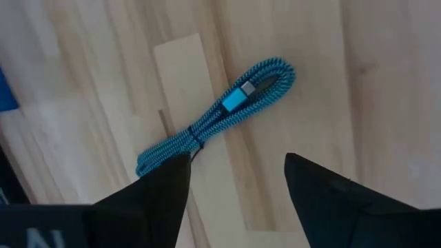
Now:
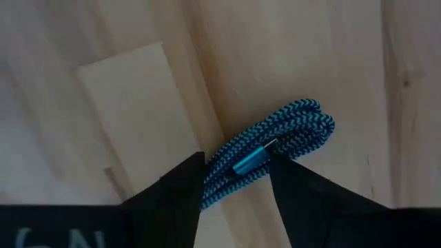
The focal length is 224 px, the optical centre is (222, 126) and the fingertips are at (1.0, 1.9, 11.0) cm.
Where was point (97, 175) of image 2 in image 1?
[154, 114]
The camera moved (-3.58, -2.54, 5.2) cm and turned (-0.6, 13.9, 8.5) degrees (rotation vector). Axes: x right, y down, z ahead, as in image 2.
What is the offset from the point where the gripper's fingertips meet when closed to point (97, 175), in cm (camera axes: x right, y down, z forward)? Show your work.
Match in image 1: (154, 114)
Lens distortion: small
With the camera's turn undone = (154, 114) rotated by (0.6, -13.9, -8.5) degrees = (87, 126)
Shift in y = 126 - 175 = -49 px
Pixels from centre = 126 - 126 = 0 px
Depth = (focal length * move down - pixels from centre * move ahead) / shift = (224 * (-2.54) - 0 * 5.2) / (-49) = (-568.96 - 0) / (-49) = -568.96 / (-49) = 11.6 cm
Right of the camera = (x - centre x) * depth / focal length = (97 - 222) * 11.6 / 224 = -6.5 cm
Down from the camera = (y - centre y) * depth / focal length = (175 - 126) * 11.6 / 224 = 2.5 cm
Offset = (right, down, depth) - fingertips = (-6.5, 2.5, 11.6) - (1.0, 1.9, 11.0) = (-7.5, 0.6, 0.6) cm
Between the fingers? no
